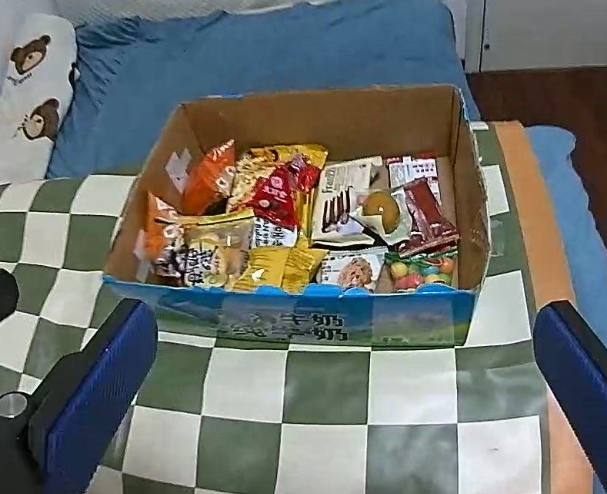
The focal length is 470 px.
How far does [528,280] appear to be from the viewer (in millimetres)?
435

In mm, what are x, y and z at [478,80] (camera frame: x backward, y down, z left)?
(-1901, -719, -769)

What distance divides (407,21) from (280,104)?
1092 millimetres

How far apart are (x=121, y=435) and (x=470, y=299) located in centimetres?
36.5

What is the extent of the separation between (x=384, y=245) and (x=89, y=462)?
41.9cm

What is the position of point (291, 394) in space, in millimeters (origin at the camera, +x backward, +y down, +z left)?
(-437, 141, 13)

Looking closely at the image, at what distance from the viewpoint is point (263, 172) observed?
1.783 feet

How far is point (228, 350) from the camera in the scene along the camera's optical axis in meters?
0.475

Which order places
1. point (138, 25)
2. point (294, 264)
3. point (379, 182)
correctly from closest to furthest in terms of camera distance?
point (294, 264) < point (379, 182) < point (138, 25)

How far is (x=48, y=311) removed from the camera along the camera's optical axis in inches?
20.59

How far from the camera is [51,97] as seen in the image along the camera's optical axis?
132.4 centimetres

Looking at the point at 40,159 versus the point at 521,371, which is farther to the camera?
the point at 40,159

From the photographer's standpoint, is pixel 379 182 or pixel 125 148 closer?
pixel 379 182

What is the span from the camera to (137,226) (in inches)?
18.83

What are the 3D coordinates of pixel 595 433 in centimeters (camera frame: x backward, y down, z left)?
(-8.1, 4.2, -5.9)

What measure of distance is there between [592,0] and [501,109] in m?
0.692

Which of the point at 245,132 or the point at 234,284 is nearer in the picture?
the point at 234,284

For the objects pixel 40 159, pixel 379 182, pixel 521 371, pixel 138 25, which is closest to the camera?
pixel 521 371

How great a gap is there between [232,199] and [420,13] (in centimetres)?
123.3

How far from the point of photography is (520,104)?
1.782 metres

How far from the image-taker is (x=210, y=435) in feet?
1.414

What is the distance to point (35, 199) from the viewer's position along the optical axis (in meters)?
0.605

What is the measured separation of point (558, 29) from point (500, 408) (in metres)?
1.993
